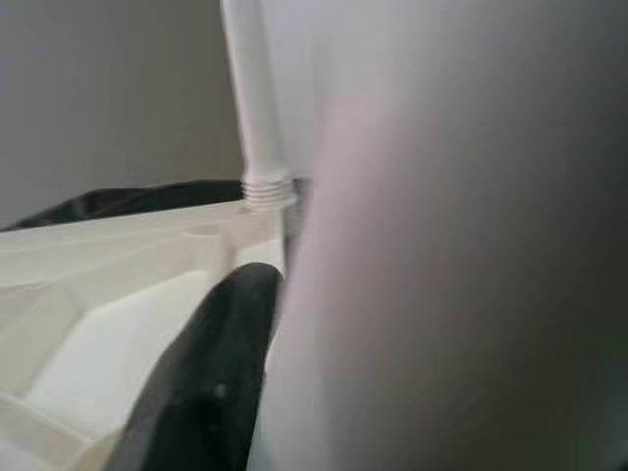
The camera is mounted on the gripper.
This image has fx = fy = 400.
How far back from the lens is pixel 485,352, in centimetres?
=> Approx. 10.5 cm.
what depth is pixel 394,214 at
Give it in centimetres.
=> Approx. 14.1 cm.
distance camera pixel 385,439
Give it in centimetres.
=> Approx. 10.2 cm.
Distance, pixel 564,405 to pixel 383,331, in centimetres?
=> Approx. 5.3 cm.
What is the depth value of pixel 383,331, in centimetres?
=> Approx. 11.9 cm.
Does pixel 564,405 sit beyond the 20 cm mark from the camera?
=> No.
